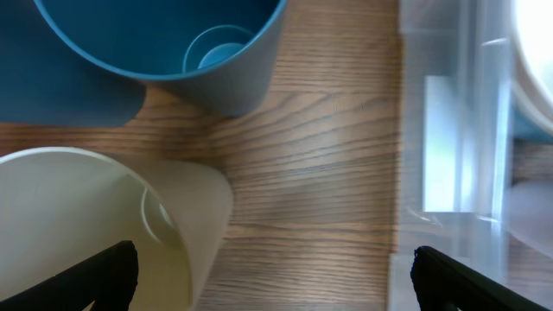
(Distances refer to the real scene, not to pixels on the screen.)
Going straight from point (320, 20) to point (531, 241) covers 0.282 meters.
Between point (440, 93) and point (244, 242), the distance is 0.223 meters.
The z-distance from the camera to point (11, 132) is 0.257 meters.
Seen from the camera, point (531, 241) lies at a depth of 0.255 meters.
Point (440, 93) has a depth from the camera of 0.253 meters.
